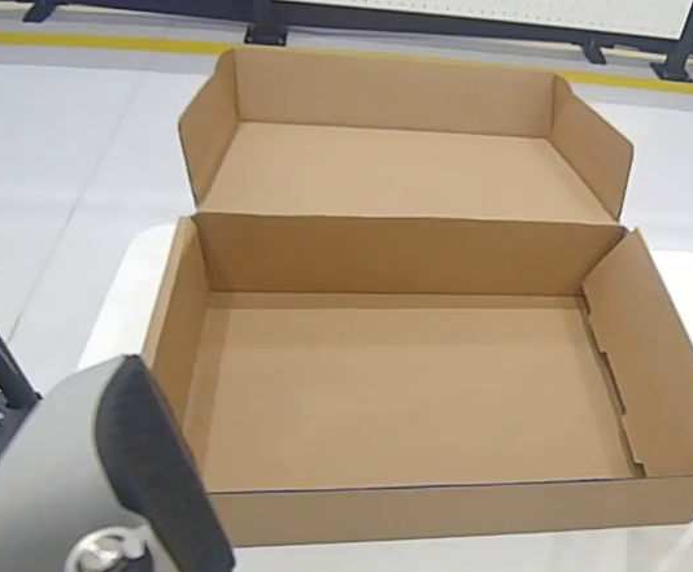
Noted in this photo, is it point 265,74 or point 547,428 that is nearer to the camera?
point 547,428

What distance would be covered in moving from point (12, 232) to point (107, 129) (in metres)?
0.448

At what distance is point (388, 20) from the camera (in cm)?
216.2

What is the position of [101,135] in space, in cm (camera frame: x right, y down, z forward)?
(-63.0, -38.4, 175.7)

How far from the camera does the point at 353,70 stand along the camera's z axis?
0.618 m

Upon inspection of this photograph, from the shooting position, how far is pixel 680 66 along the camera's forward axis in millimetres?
2227

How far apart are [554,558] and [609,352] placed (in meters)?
0.173

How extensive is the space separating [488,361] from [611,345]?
9.2cm

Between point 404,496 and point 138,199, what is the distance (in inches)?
55.13

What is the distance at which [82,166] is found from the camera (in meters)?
1.654

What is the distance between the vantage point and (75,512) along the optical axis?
0.270 feet

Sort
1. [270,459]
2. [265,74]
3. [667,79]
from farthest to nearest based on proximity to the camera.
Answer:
[667,79], [265,74], [270,459]

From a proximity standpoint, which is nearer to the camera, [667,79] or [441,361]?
[441,361]

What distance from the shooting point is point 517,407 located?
1.366 ft

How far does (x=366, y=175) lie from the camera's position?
0.538 m

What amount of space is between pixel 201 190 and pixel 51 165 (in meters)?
1.347

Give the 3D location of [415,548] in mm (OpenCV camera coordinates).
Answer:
(38, 147, 334)

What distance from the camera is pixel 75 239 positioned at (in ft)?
4.765

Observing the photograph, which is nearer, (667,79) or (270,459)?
(270,459)

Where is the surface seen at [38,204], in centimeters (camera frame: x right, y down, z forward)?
(-70.2, -18.2, 154.1)

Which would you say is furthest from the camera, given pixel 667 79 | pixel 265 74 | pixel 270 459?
pixel 667 79

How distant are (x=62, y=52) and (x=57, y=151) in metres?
0.543

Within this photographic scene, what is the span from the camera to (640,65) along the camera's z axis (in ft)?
7.336
